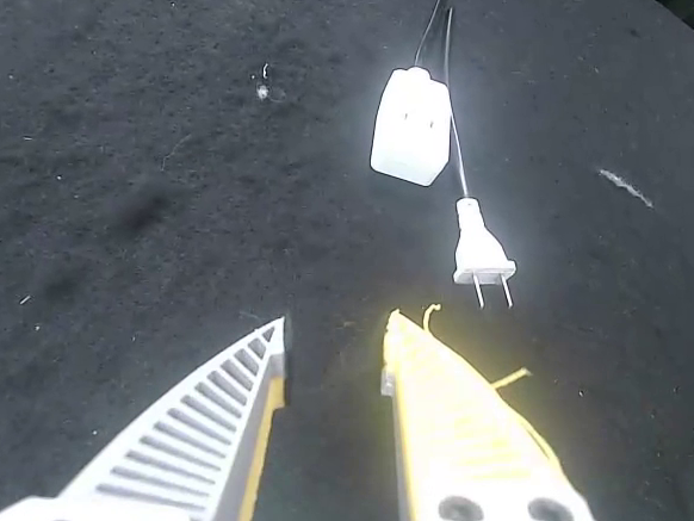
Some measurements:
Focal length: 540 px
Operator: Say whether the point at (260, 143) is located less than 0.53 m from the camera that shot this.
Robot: Yes.
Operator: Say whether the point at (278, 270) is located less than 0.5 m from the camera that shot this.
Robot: Yes.
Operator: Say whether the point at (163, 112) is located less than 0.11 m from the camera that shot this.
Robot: No.
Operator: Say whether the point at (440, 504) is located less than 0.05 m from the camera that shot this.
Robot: No.
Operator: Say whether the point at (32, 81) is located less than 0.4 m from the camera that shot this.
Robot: Yes.
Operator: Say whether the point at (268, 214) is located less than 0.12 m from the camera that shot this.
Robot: No.
